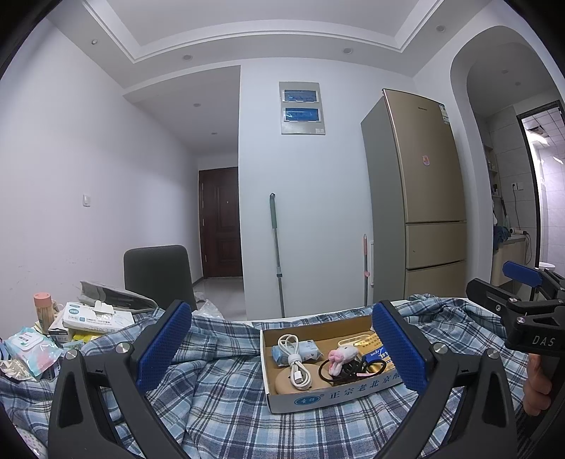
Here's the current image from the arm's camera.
Which is closest to the camera between the surface at x=103, y=234 and the surface at x=421, y=224?
Answer:
surface at x=421, y=224
Taking depth into account, what's the distance between the surface at x=103, y=234 and the surface at x=151, y=174? (in inches)
Answer:
45.7
Is the surface at x=352, y=389 more remote from the camera than the surface at x=351, y=203?
Answer:
no
Which is further off, the surface at x=189, y=397 or the surface at x=151, y=174?
Answer:
surface at x=151, y=174
How far from the camera would you say the surface at x=308, y=381 is? (in inches)
Answer:
9.3
